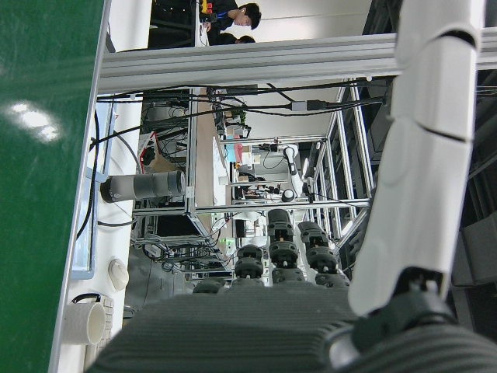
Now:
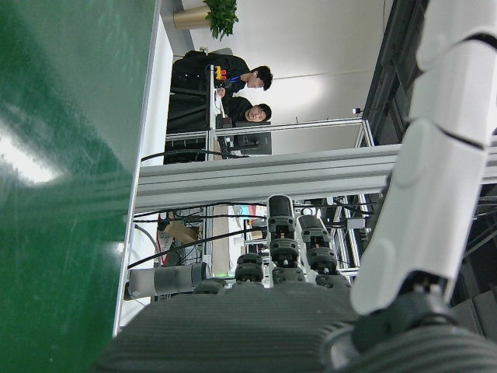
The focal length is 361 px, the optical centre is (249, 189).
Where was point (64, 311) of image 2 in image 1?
[43, 95]
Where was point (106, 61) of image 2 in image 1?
out of view
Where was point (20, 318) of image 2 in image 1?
[10, 75]
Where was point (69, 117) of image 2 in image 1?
out of view
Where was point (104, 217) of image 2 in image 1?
[73, 49]
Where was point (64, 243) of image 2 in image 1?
[41, 47]
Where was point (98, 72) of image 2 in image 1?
out of view
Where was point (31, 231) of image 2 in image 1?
[15, 20]
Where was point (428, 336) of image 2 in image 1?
on the gripper
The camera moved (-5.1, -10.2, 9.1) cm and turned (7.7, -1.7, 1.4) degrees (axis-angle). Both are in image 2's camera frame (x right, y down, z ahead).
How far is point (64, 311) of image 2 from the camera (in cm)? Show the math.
Same point in image 1: (43, 95)
Lens distortion: small
Without the rotation = (43, 95) rotated by (-7.7, 1.7, -1.4) degrees = (60, 151)
Shift in y = 151 − 311 = -160 px
Pixels from centre = 151 − 189 = -38 px
Depth = (focal length × move down − pixels from centre × move ahead) / shift = (361 × (-10.2) − (-38) × 9.1) / (-160) = (-3682.2 − (-345.8)) / (-160) = -3336.4 / (-160) = 20.9 cm
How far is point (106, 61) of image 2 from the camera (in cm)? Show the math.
Same point in image 1: out of view, so can't triangulate
Depth by eye ≈ 28.5 cm
